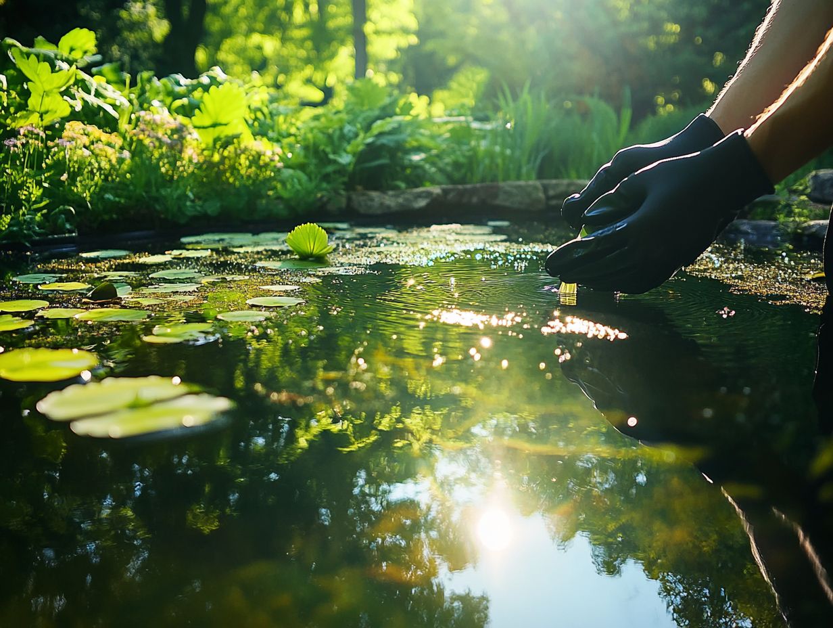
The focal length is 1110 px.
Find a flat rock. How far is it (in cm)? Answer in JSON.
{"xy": [392, 201], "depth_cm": 259.9}
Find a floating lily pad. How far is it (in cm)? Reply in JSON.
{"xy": [155, 418], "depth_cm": 92.3}
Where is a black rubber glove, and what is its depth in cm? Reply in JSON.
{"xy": [660, 218], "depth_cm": 99.1}
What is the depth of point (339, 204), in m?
2.573
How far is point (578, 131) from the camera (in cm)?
314.9
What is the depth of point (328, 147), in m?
2.646
